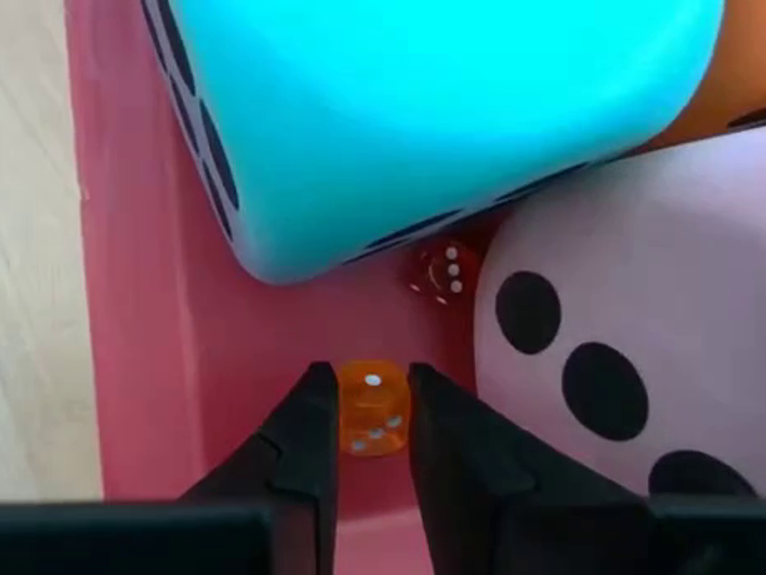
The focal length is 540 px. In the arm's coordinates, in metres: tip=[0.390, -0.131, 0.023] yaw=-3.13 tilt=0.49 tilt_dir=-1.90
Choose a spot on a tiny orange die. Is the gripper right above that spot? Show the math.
Tiny orange die: at (373, 409)
Going straight down, the gripper lands at: (379, 386)
Gap right in the picture ~ -0.002 m
Gap up in the picture ~ -0.004 m
Picture right, in the arm's axes = (cos(yaw), sin(yaw)) = (cos(-3.13), sin(-3.13)) = (-1.000, -0.012)
Picture up, in the arm's axes = (-sin(yaw), cos(yaw)) = (0.012, -1.000)
Move = gap right * picture right + gap up * picture up = -0.002 * (-1.000, -0.012) + (-0.004) * (0.012, -1.000) = (0.002, 0.004) m
Target = tip + move = (0.390, -0.131) + (0.002, 0.004) = (0.392, -0.127) m
Length of the move = sqrt(0.002**2 + 0.004**2) = 0.004 m
Lined up (within 0.02 m)? 0.004 < 0.02, so yes
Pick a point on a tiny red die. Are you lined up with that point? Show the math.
Tiny red die: at (442, 273)
Going straight down, the gripper lands at: (379, 386)
Gap right in the picture ~ 0.026 m
Gap up in the picture ~ 0.028 m
Picture right, in the arm's axes = (cos(yaw), sin(yaw)) = (cos(-3.13), sin(-3.13)) = (-1.000, -0.012)
Picture up, in the arm's axes = (-sin(yaw), cos(yaw)) = (0.012, -1.000)
Move = gap right * picture right + gap up * picture up = 0.026 * (-1.000, -0.012) + 0.028 * (0.012, -1.000) = (-0.026, -0.028) m
Target = tip + move = (0.390, -0.131) + (-0.026, -0.028) = (0.364, -0.159) m
Length of the move = sqrt((-0.026)**2 + (-0.028)**2) = 0.038 m
Lined up (within 0.02 m)? 0.038 >= 0.02, so no
